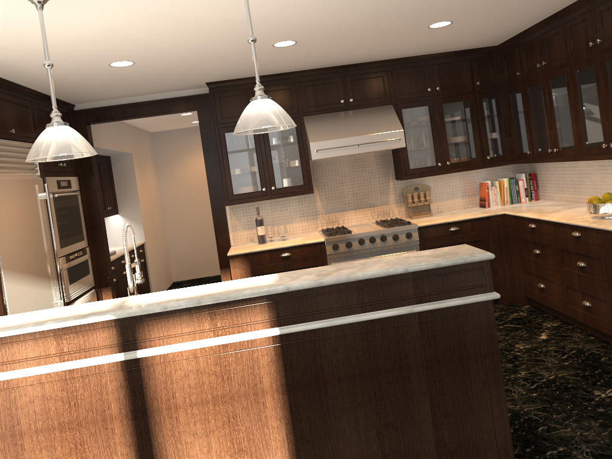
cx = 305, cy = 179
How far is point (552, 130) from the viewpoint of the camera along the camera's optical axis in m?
4.73

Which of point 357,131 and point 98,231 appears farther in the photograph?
point 98,231

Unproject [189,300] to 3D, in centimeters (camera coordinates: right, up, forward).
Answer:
(-51, -53, 231)

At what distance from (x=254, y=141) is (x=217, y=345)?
126 inches

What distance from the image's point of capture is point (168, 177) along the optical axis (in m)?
9.04

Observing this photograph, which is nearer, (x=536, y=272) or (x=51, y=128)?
(x=51, y=128)

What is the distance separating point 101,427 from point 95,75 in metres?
2.89

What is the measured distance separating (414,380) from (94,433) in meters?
1.44

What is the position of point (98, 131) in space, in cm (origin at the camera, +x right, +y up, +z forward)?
(-238, 55, 605)

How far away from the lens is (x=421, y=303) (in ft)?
7.87

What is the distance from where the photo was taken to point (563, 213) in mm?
4501

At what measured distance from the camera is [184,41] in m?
3.68

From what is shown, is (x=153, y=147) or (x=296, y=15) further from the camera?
(x=153, y=147)

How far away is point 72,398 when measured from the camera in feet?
7.53

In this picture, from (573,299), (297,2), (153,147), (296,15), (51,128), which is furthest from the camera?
(153,147)

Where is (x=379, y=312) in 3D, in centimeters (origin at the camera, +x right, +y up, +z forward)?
(33, -60, 237)

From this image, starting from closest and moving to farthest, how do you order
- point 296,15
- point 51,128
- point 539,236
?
point 51,128 < point 296,15 < point 539,236

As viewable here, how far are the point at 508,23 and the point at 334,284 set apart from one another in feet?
10.7

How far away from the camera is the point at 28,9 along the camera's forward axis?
2.68 meters

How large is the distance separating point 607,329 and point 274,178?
3.13 meters

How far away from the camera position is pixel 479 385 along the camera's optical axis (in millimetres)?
2433

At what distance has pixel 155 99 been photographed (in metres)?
5.55

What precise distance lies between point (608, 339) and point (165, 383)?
3301mm
